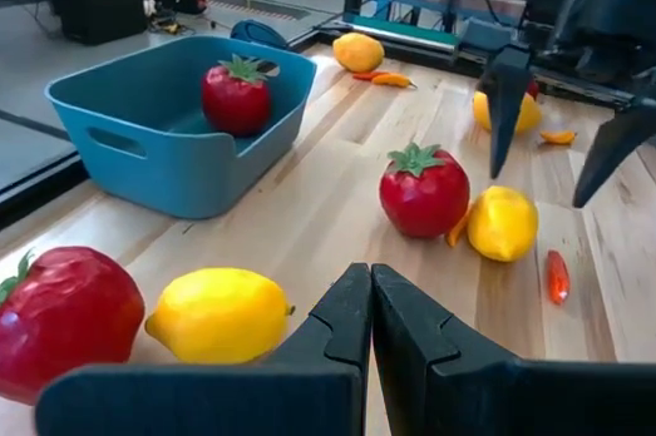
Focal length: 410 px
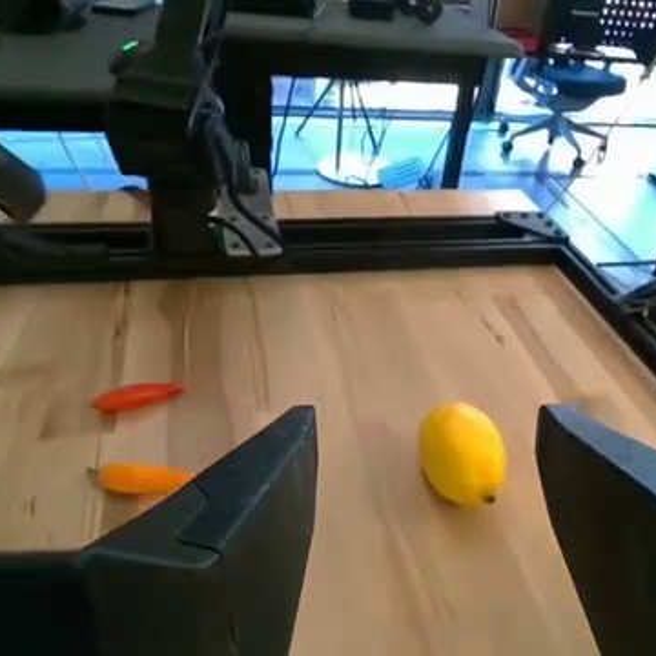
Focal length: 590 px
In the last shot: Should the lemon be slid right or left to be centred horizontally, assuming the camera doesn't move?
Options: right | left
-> left
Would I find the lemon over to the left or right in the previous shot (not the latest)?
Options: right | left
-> left
